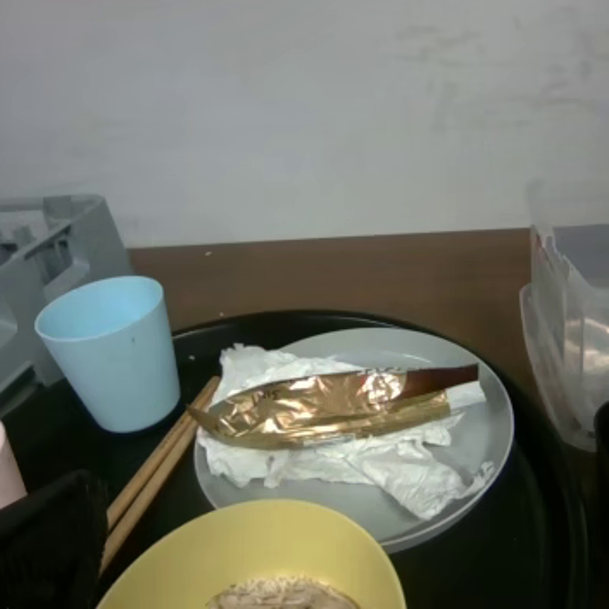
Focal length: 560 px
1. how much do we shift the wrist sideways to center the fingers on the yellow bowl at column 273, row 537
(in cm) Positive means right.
-4.2
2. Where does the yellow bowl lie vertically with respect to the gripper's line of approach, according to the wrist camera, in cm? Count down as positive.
12.4
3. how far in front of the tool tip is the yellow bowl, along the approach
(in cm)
10.5
